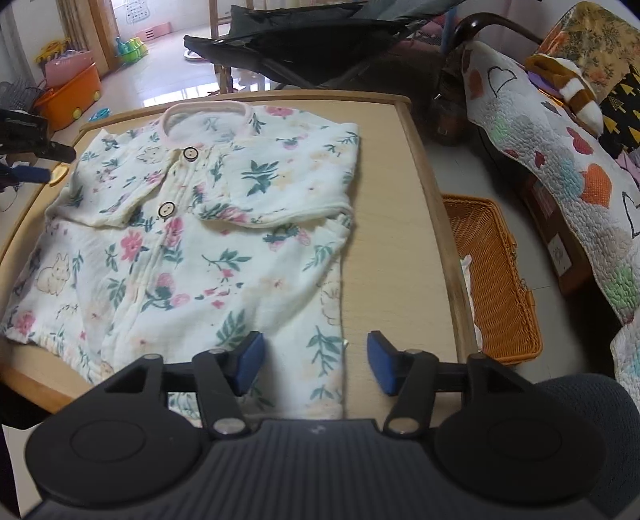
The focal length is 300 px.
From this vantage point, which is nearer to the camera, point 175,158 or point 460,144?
point 175,158

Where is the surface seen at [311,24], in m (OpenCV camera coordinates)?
(-0.015, -0.570, 0.517)

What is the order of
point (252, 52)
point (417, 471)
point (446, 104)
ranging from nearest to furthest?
point (417, 471) < point (252, 52) < point (446, 104)

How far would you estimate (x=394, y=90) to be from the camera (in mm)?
1112

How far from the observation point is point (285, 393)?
14.8 centimetres

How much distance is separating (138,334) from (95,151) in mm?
239

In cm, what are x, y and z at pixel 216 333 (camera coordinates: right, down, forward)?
(-5.5, 3.5, 15.5)

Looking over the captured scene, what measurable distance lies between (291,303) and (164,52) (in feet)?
10.288

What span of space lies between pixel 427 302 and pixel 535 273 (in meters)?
0.804

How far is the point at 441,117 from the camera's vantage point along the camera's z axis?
96.0 cm

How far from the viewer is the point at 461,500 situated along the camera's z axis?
3.3 cm

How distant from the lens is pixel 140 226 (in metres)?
0.213

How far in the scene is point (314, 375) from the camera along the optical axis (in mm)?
150

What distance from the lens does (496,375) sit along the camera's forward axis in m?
0.075

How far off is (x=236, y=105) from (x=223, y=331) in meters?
0.259

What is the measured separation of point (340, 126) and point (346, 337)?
0.200 meters

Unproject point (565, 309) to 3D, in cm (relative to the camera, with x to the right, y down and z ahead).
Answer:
(75.2, 12.1, 66.4)

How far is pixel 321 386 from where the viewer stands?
146mm

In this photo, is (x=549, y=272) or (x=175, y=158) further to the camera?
(x=549, y=272)

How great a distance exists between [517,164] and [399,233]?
1.004m

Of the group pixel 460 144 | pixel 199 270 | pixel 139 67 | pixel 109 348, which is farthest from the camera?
pixel 139 67

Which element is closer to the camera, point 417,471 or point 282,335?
point 417,471

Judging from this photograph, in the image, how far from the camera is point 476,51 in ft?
2.337
